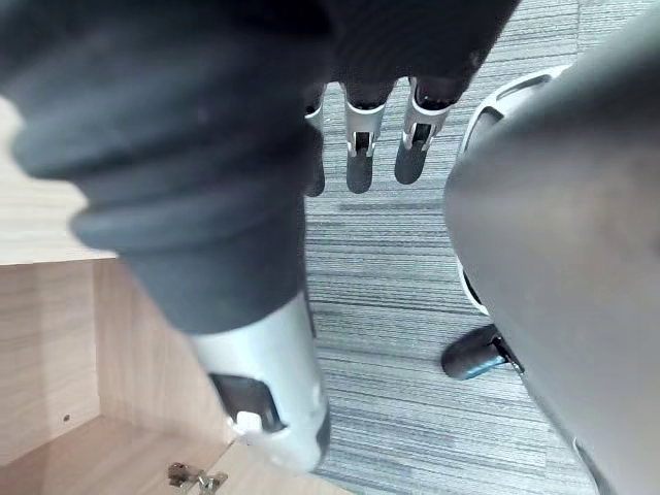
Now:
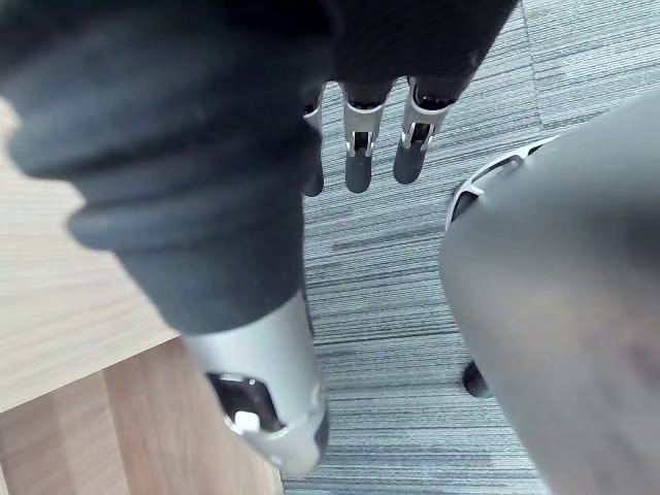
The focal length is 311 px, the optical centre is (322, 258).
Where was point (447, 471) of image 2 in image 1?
[407, 444]
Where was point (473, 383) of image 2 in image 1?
[452, 364]
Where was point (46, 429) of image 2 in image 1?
[30, 328]
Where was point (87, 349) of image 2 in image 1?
hidden
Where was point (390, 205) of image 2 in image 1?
hidden
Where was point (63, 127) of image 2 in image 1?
on the gripper
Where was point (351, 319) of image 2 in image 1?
[343, 281]
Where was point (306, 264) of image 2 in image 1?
[310, 220]
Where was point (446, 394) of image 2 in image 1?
[421, 370]
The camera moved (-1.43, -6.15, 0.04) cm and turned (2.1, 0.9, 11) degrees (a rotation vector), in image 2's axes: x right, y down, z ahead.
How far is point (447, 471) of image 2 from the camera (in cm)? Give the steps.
Same point in image 1: (407, 444)
Lens distortion: small
With the camera's turn undone = (407, 444) rotated by (-2.1, -0.9, -11) degrees = (439, 439)
Disparity in y = 439 − 471 = -32 px
Pixels from centre = 439 − 258 = 181 px
Depth = (focal length × move down − pixels from centre × move ahead) ÷ disparity = (311 × (-6.15) − 181 × 0.04) ÷ (-32) = (-1912.65 − 7.24) ÷ (-32) = -1919.89 ÷ (-32) = 60.0 cm
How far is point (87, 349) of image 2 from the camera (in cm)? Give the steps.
Same point in image 1: hidden, so can't triangulate
Depth ≈ 31.3 cm
